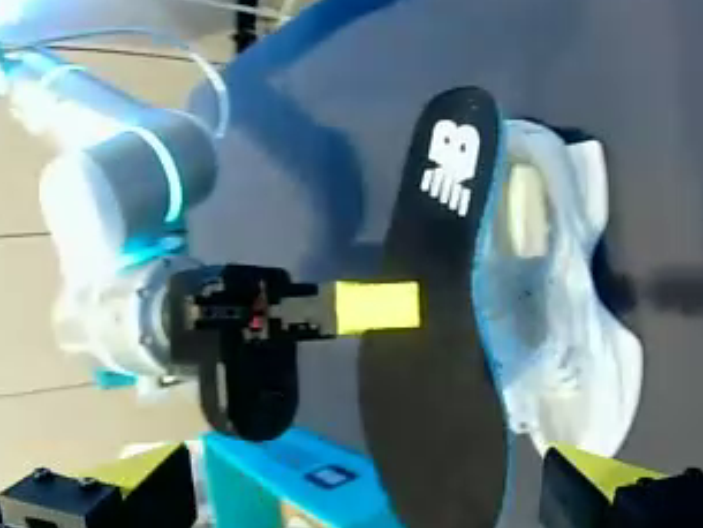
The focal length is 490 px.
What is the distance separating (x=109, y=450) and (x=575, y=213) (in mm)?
2503

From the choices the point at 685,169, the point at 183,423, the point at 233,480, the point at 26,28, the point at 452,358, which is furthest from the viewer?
the point at 183,423

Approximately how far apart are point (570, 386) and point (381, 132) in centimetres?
36.3

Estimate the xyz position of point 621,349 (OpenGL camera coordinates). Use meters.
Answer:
(0.213, -0.068, -0.340)

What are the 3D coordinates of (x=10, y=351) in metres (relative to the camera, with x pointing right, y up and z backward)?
(-1.539, -0.388, -1.778)

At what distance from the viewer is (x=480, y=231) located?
22.4 centimetres

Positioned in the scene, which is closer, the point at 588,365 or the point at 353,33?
the point at 588,365

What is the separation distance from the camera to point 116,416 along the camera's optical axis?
2.157 meters

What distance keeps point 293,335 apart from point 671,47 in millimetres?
359

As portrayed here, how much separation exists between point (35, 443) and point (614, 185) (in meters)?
2.492

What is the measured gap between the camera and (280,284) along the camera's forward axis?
0.944 feet

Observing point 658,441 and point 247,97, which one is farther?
point 247,97

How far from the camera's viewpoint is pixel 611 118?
13.79 inches

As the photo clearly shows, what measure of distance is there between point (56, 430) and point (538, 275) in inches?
94.12

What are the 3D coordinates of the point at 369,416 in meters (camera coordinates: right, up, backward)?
(0.010, -0.084, -0.261)

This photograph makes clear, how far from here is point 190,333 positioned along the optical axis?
305mm

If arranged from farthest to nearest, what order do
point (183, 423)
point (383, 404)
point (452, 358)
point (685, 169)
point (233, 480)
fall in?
1. point (183, 423)
2. point (233, 480)
3. point (685, 169)
4. point (383, 404)
5. point (452, 358)

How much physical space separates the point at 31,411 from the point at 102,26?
1796mm

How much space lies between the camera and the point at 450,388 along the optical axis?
0.733 ft

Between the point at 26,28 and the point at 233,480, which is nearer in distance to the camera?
the point at 233,480

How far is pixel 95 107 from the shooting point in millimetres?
444

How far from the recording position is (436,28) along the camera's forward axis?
1.583 feet

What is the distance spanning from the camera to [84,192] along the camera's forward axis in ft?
1.169
